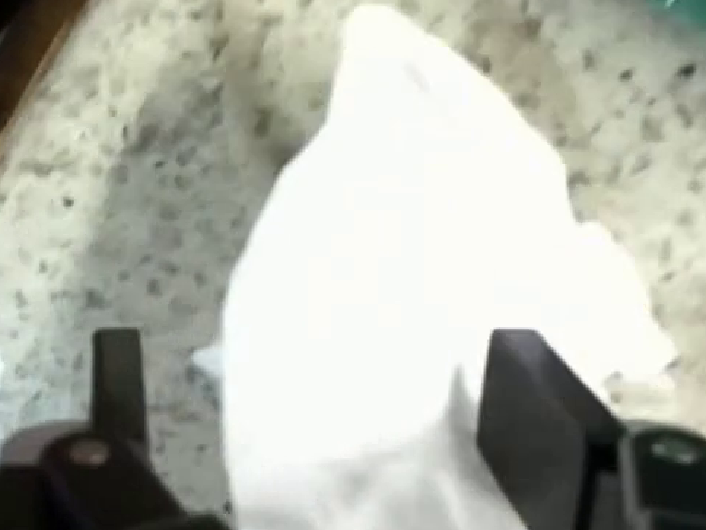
How far is the point at [616, 86] from the point at [305, 269] (centimeters)? Leave out the unit. 6.9
If I'm looking through this camera, how far away is the point at [200, 270] (centimeters)? Leave out the unit. 21.3
Estimate the camera's range to the point at [616, 86]. Answer in centimeters. Leave out the unit. 20.6
